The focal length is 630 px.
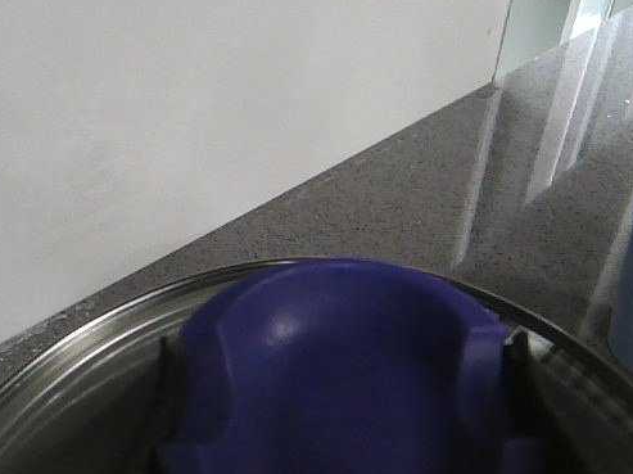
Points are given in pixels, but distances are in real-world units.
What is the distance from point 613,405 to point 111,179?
0.282 meters

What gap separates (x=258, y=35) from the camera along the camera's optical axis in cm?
38.3

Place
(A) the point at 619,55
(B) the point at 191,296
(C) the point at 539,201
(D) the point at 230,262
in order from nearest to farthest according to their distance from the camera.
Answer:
(B) the point at 191,296
(D) the point at 230,262
(C) the point at 539,201
(A) the point at 619,55

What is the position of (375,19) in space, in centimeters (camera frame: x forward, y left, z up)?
(45.3, -4.3, 15.8)

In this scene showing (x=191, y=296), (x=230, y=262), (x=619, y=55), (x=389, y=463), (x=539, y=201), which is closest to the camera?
(x=389, y=463)

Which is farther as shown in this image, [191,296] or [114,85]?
[114,85]

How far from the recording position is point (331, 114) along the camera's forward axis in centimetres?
47.9

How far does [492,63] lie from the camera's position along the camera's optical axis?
0.678m

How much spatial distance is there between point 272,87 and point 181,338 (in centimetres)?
32.9

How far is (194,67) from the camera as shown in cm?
36.3

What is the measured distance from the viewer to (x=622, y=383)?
189mm

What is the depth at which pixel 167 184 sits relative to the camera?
1.296 feet

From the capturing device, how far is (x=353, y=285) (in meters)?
0.117

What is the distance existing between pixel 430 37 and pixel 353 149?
11.6 centimetres

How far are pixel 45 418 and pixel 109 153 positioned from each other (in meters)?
0.190

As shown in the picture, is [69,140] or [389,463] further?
[69,140]

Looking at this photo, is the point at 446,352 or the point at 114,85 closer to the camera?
the point at 446,352

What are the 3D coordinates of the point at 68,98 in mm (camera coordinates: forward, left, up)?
(321, 123, 69)

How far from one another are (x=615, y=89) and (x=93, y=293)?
0.621m

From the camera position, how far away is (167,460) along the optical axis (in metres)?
0.087

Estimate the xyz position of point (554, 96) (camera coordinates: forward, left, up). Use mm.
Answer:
(690, -265, 156)

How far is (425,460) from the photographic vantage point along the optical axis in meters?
0.098
